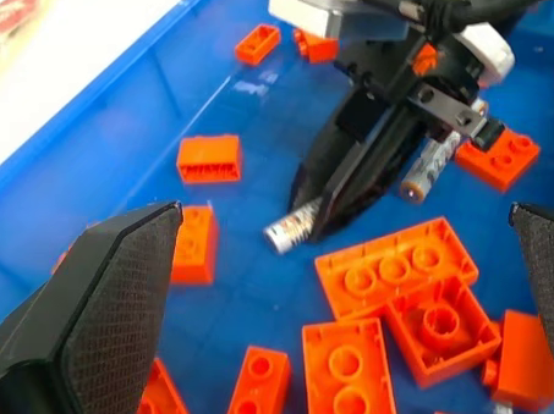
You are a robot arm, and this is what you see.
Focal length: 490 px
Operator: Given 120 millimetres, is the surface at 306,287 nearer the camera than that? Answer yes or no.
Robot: No
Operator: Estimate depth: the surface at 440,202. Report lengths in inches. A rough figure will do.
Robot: Roughly 9 inches
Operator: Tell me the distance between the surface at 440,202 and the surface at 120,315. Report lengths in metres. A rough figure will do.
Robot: Roughly 0.18 metres
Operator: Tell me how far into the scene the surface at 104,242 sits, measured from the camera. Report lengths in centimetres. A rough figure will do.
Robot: Roughly 8 centimetres
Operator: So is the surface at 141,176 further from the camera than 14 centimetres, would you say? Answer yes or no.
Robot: Yes
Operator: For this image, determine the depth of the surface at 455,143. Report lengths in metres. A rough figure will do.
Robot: Roughly 0.23 metres
